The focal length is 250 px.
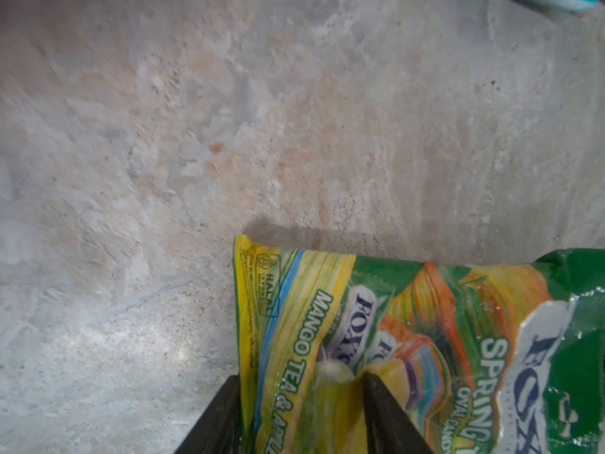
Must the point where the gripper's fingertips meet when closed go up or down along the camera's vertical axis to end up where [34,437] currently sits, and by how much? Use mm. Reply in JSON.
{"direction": "down", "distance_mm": 22}

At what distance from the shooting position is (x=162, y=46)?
0.100 metres

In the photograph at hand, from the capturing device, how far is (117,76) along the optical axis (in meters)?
0.097

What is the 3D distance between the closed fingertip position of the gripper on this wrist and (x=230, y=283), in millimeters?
48

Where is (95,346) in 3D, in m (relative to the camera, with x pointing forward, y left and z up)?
(0.099, 0.082, -0.044)

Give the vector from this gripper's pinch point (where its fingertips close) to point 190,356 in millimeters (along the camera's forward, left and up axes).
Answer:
(13, 49, 4)

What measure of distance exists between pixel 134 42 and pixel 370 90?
0.309 feet

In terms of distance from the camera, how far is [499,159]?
13.0cm

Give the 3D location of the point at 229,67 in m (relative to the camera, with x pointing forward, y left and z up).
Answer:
(0.104, 0.029, 0.059)

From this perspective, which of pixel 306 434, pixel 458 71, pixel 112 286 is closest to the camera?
pixel 306 434

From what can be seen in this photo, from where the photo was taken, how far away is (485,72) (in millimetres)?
126

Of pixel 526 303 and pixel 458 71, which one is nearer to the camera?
pixel 526 303

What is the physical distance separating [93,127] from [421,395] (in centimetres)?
14.5

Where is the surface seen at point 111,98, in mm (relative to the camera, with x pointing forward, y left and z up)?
(97, 71, 44)

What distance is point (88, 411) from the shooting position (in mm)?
99

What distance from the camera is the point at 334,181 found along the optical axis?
0.374 ft

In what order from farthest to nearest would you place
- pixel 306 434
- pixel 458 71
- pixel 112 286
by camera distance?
pixel 458 71 > pixel 112 286 > pixel 306 434

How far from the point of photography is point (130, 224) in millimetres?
100

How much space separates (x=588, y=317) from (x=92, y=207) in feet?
0.591

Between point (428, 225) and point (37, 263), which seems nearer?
point (37, 263)

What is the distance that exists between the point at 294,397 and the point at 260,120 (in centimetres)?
9.7

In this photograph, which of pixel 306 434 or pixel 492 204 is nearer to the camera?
pixel 306 434

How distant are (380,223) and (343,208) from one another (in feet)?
0.065

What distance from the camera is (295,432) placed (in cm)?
7.6

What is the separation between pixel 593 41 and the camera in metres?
0.137

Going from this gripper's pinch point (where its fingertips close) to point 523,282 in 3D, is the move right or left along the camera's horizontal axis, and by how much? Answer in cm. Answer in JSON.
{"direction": "right", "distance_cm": 7.6}
